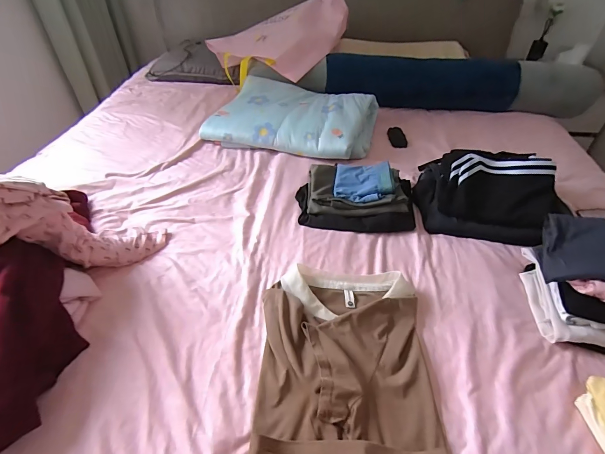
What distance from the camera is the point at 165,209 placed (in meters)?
0.865

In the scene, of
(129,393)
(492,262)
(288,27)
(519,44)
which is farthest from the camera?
(519,44)

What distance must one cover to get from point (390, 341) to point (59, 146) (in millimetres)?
1207

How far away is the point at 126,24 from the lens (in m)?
1.895

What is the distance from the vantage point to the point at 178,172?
1003 mm

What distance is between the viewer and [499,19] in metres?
1.678

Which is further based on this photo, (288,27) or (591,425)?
(288,27)

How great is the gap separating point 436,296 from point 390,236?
0.184m

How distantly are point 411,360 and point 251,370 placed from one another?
0.266 metres

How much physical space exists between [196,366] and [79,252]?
339mm

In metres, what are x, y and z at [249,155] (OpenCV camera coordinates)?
(-0.169, -0.226, 1.076)

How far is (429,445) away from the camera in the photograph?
1.576ft

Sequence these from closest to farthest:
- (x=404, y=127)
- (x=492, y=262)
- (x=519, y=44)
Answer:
(x=492, y=262) → (x=404, y=127) → (x=519, y=44)

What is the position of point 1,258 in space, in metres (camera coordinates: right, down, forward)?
(-0.489, 0.050, 0.551)

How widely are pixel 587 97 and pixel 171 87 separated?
163.9 centimetres

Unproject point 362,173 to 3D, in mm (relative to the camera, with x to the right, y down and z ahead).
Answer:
(155, -138, 877)

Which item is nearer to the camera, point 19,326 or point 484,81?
point 19,326

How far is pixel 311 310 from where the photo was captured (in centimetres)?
62.5

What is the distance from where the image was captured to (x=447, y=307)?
65.5 cm

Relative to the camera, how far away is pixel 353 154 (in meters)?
1.038

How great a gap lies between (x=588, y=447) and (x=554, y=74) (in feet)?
4.025

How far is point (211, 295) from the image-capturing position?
26.47 inches

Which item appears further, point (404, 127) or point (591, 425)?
point (404, 127)
